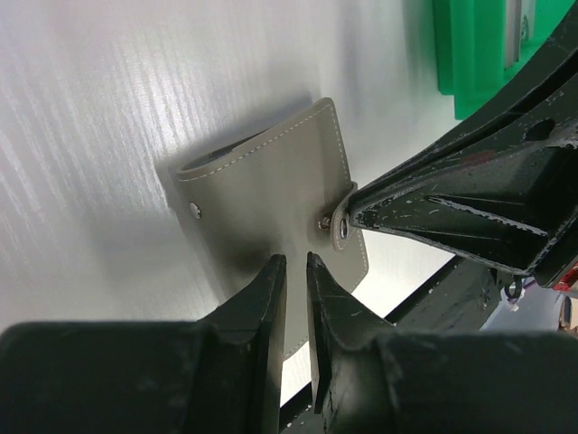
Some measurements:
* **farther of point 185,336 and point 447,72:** Point 447,72.
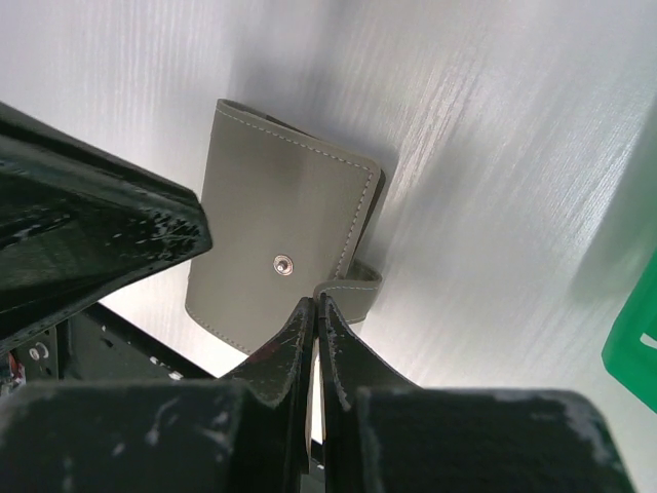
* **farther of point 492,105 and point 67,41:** Point 67,41.
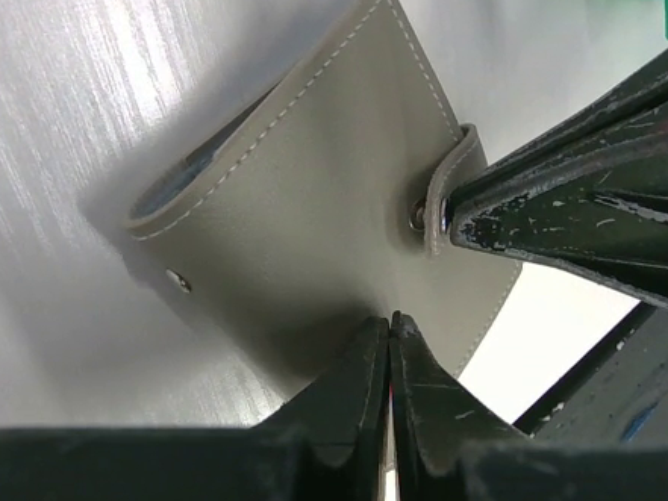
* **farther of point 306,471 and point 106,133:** Point 106,133.
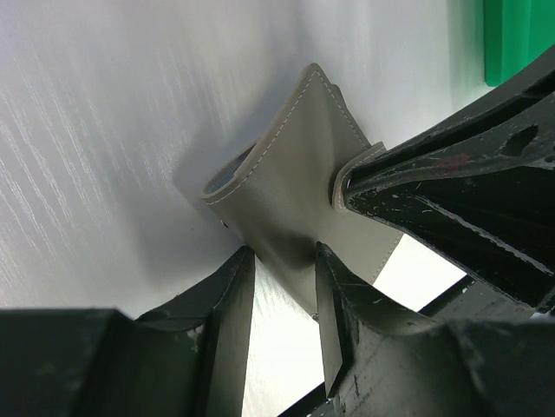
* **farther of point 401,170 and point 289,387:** Point 289,387.
